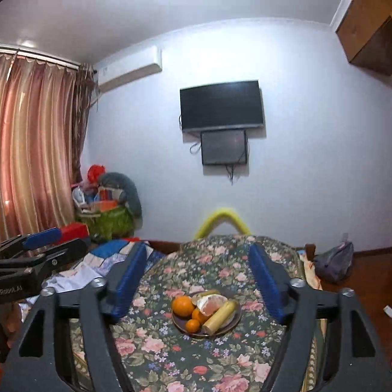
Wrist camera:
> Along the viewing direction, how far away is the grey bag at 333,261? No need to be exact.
45 inches
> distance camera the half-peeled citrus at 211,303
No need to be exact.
16 inches
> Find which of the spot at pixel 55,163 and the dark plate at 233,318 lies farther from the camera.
The spot at pixel 55,163
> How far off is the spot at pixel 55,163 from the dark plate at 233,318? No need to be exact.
80 inches
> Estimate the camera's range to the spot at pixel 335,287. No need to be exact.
43 inches
